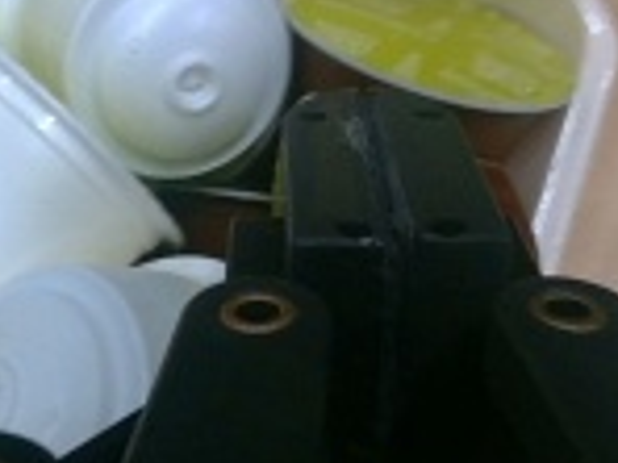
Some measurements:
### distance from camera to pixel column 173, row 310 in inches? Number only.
3.9

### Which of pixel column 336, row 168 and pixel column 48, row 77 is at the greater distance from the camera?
pixel column 48, row 77

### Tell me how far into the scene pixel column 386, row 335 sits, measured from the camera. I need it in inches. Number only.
3.3

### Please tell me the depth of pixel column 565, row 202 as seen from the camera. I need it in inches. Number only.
6.1

